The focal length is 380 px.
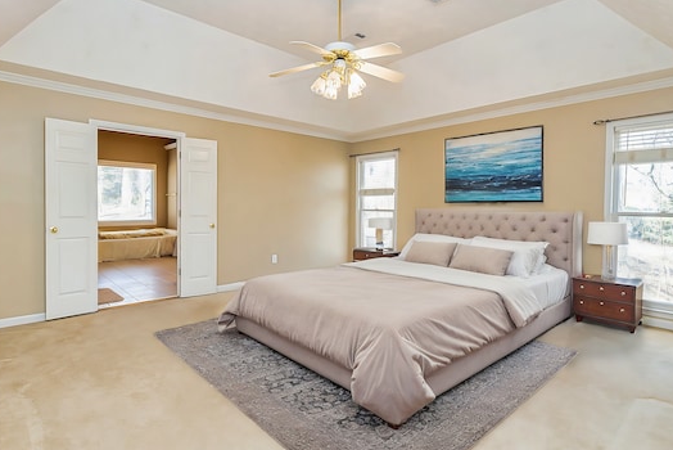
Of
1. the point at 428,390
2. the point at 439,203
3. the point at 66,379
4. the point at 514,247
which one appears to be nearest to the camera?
the point at 428,390

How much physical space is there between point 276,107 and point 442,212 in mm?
2840

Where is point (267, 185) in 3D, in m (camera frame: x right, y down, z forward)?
(-1.10, -0.62, 5.83)

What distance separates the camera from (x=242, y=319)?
11.7 ft

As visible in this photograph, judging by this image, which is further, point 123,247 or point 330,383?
point 123,247

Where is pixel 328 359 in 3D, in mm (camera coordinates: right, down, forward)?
(-68, 935, 2678)

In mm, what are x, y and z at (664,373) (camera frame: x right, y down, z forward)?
(2480, 1119, 3105)

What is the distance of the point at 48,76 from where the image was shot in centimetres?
360

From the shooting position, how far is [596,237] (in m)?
4.12

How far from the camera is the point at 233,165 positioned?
5.39 meters

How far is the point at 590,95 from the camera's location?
4394 mm

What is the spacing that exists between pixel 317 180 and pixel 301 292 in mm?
3733

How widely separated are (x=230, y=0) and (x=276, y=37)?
2.80 feet

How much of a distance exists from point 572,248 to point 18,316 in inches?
238

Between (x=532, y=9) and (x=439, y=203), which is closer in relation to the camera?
(x=532, y=9)

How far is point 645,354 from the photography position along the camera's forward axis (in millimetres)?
3472

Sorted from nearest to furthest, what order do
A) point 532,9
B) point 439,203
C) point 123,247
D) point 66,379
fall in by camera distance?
1. point 66,379
2. point 532,9
3. point 439,203
4. point 123,247

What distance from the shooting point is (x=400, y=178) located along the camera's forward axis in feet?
20.6

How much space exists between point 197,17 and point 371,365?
146 inches

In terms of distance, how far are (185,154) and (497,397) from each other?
4.31m

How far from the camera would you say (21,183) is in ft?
12.0

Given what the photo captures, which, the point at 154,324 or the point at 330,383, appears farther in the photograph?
the point at 154,324

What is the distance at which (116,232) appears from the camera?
849 cm
